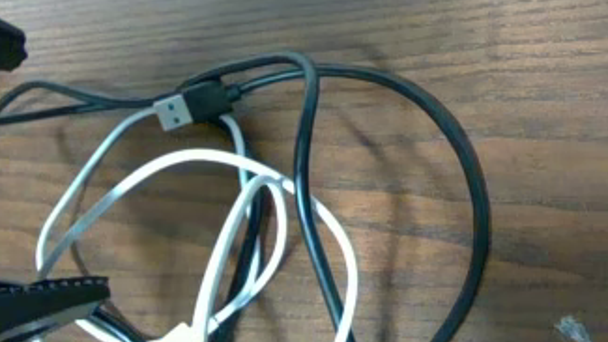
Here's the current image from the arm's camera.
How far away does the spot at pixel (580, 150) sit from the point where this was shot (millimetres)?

It's about 194 millimetres away.

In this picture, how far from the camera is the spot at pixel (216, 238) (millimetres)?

The spot at pixel (216, 238) sits about 242 millimetres away.

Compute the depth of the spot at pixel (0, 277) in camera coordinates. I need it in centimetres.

The depth is 28.4 centimetres.

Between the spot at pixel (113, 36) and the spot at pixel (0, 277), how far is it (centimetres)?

Around 12.9 centimetres, point to point.

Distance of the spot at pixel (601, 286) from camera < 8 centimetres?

no

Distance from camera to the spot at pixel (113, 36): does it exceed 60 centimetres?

no

